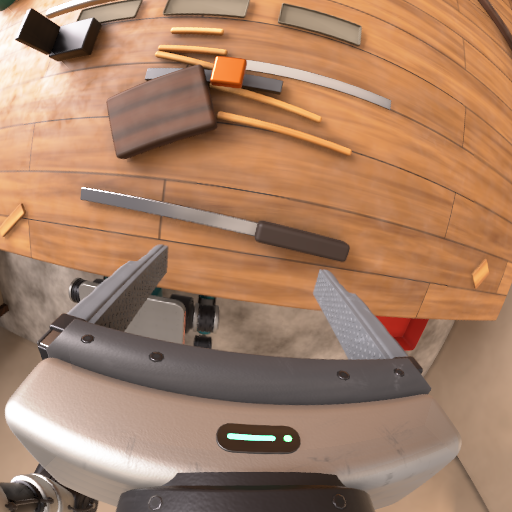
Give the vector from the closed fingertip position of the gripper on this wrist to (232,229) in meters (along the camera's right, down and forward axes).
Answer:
(-0.029, -0.057, 0.212)

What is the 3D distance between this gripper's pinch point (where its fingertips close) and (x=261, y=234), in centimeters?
20.2

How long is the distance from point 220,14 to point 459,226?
0.675 m

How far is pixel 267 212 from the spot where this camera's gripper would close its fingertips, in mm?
239

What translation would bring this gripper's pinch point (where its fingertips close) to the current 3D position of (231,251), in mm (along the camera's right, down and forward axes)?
(-33, -21, 239)

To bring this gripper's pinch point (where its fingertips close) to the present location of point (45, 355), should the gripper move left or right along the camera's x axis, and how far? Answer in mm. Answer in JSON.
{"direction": "left", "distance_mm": 67}

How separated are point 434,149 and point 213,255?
50.5 cm

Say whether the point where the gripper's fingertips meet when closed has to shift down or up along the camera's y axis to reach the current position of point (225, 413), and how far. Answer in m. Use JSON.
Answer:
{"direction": "down", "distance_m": 0.025}

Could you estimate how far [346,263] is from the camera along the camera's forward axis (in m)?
0.463

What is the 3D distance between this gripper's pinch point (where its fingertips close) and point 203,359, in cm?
14.0

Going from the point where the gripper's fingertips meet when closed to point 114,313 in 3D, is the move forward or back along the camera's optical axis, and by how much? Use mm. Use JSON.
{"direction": "back", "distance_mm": 102}

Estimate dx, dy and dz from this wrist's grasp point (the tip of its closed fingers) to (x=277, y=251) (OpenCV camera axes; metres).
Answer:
(0.050, -0.021, 0.242)

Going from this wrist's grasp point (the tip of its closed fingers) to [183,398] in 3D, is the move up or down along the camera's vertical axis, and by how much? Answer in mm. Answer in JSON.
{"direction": "down", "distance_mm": 23}

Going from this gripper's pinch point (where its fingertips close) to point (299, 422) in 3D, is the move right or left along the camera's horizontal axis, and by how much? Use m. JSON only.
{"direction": "right", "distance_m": 0.022}

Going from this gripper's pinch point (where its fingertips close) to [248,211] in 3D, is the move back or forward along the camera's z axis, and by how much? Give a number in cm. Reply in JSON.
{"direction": "forward", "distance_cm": 21.8}

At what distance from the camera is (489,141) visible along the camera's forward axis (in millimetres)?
384

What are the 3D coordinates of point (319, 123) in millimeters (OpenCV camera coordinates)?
(110, -230, 382)

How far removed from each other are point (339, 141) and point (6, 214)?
0.773m

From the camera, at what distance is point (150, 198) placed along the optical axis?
410mm

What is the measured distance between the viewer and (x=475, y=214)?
0.441 m
